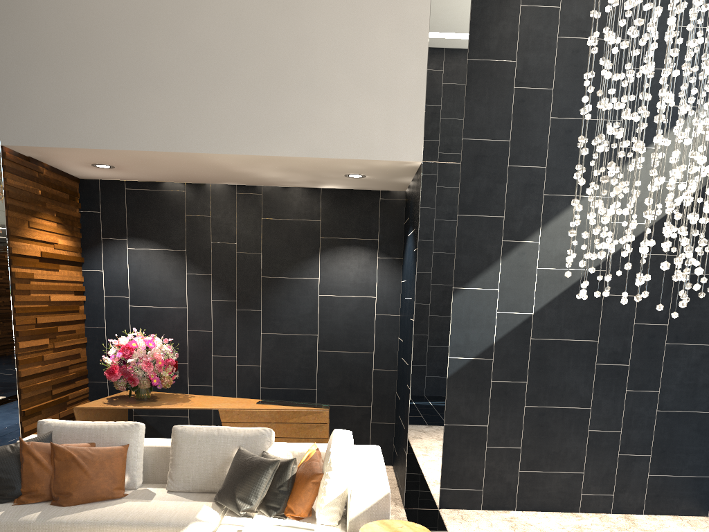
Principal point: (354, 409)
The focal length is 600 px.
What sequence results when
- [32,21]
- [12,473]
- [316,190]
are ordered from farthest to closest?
[316,190], [32,21], [12,473]

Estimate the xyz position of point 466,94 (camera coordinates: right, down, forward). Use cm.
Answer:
(84, -237, 450)

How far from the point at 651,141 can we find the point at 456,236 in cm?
164

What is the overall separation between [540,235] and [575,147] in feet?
2.25

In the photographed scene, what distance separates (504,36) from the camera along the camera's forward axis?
175 inches

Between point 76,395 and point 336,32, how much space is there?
158 inches

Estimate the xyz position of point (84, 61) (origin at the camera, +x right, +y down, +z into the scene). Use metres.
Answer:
(-2.00, -2.58, 4.43)

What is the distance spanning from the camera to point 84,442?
4014 mm

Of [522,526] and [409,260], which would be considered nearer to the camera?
[522,526]

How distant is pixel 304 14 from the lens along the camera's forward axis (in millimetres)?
4389

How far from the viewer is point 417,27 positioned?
4.41m

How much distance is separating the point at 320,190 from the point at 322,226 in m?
0.34

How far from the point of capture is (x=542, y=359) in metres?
4.88

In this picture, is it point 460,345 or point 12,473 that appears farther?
point 460,345

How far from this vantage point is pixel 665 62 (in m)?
3.25

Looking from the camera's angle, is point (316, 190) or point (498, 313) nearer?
point (498, 313)

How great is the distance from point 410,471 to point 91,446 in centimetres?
249

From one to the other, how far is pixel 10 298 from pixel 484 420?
395cm

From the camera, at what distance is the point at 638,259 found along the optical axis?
4.74 metres

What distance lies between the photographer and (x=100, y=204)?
5850mm

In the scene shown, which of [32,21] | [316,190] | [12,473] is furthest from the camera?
[316,190]

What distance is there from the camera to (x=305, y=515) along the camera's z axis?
3.62 m

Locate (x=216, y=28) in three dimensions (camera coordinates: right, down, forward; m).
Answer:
(-1.02, -2.80, 4.40)
